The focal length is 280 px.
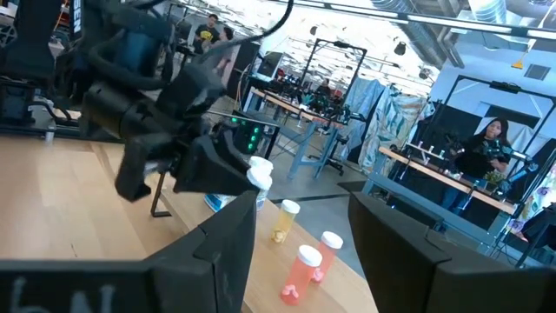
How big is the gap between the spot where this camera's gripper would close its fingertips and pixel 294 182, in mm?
3369

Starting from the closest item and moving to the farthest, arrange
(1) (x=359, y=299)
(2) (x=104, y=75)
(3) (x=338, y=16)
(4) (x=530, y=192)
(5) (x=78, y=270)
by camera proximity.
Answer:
1. (5) (x=78, y=270)
2. (2) (x=104, y=75)
3. (1) (x=359, y=299)
4. (4) (x=530, y=192)
5. (3) (x=338, y=16)

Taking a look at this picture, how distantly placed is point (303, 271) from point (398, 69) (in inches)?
182.83

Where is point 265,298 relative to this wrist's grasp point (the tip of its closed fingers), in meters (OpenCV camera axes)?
(-0.023, 0.144, 0.207)

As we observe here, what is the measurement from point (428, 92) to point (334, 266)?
4.549 meters

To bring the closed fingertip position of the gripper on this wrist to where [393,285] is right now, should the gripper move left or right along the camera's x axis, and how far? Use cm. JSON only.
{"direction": "right", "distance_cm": 2.1}

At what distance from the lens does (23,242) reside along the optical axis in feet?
0.985

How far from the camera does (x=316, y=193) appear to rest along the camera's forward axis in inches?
131.68

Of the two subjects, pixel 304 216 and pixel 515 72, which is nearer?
pixel 304 216

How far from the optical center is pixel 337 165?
4.560m

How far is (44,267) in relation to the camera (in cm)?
3.4

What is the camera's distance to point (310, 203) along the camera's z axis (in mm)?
3030

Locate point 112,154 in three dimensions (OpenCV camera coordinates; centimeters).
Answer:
(-34.0, -0.4, 57.8)

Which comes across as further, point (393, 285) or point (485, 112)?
point (485, 112)

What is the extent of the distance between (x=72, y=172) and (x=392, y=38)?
4681 millimetres

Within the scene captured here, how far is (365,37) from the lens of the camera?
431.9 centimetres

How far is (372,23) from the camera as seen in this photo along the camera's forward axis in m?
4.234

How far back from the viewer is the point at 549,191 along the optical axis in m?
2.403

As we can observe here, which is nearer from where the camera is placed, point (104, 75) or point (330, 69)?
point (104, 75)

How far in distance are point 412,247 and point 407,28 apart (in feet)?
16.067

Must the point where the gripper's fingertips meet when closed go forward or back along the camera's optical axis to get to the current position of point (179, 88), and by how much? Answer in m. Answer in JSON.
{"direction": "forward", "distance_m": 0.152}

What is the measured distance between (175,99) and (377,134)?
4102mm

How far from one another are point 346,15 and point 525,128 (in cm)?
278.8

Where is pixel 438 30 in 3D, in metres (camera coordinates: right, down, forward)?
(2.351, -1.813, 4.007)

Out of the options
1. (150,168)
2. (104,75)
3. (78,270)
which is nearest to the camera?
(78,270)

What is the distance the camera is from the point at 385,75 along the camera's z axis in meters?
4.373

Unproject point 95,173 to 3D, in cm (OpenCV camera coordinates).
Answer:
(-31.7, 3.0, 48.7)
